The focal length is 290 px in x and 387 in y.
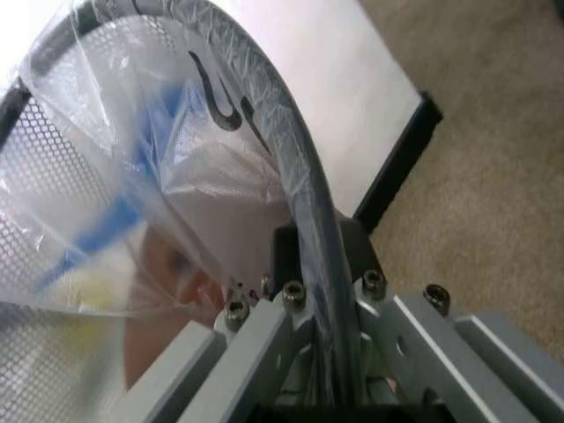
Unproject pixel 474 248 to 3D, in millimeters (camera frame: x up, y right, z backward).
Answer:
(-36, 262, -381)

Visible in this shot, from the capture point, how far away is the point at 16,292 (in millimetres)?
169

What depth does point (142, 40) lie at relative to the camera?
132 mm

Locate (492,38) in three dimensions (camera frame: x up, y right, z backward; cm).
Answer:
(23.3, 37.7, -50.2)

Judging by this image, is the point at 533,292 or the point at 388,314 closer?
the point at 388,314

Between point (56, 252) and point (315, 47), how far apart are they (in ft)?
1.245

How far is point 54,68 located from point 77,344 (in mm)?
125

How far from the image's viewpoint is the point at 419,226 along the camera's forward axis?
465 mm

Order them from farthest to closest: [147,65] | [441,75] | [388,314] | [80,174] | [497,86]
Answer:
[441,75] > [497,86] > [80,174] > [147,65] > [388,314]

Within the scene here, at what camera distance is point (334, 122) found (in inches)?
18.44

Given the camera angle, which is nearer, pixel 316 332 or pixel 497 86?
pixel 316 332

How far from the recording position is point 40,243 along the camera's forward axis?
0.561 feet

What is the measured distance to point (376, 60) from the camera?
46.3 centimetres

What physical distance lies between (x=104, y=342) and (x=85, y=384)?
2.0 cm

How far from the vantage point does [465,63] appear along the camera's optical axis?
20.72 inches

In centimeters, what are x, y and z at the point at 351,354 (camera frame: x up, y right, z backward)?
(-3.1, 2.1, -8.4)

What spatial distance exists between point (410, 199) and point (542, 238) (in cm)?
19.6

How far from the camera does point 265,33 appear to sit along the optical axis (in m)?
0.407

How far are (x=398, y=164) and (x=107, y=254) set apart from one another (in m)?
0.473

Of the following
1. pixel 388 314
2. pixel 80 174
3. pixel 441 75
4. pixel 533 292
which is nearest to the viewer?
pixel 388 314

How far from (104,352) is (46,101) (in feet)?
0.393

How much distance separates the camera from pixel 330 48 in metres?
0.437

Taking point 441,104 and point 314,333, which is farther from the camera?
point 441,104
